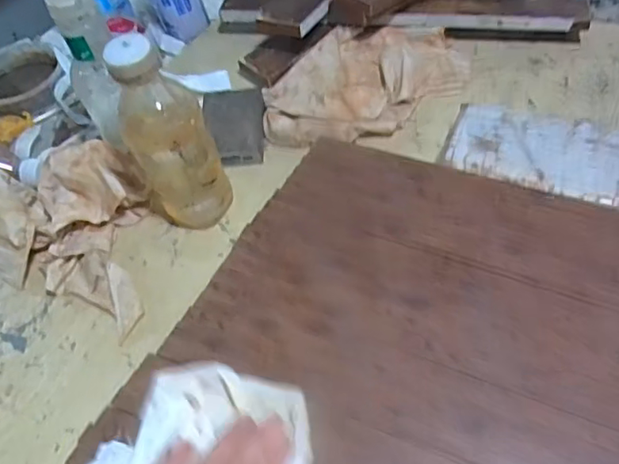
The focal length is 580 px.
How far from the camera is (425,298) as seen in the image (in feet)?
1.515

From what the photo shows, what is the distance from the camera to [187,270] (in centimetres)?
59.4

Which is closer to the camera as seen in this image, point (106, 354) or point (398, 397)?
point (398, 397)

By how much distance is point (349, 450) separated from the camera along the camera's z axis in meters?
0.399

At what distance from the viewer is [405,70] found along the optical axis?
0.690 meters

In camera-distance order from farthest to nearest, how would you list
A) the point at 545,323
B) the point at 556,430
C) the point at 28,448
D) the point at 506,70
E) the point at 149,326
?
the point at 506,70
the point at 149,326
the point at 28,448
the point at 545,323
the point at 556,430

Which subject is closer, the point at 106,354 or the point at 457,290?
the point at 457,290

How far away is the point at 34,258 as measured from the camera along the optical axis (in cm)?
60.8

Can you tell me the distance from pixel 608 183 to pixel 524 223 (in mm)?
92

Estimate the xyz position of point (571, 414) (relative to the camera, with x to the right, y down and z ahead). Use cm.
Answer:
(18.2, 12.7, 39.5)

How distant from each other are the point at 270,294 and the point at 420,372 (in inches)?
5.55

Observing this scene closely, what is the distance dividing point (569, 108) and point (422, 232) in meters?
0.296

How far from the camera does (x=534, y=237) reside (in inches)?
19.10

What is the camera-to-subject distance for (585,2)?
721mm

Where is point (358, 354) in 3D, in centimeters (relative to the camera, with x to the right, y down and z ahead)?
(3.8, 9.4, 44.4)

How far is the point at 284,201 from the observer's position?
549 millimetres

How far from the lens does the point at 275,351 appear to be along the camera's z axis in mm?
456

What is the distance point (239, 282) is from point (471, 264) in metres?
0.195

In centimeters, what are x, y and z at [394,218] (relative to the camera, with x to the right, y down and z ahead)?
(7.6, -1.2, 51.7)

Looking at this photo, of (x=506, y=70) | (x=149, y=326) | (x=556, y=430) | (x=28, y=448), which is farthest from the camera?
(x=506, y=70)

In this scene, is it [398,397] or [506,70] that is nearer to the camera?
[398,397]

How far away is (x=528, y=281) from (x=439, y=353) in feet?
0.323

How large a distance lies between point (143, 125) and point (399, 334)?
0.282 meters
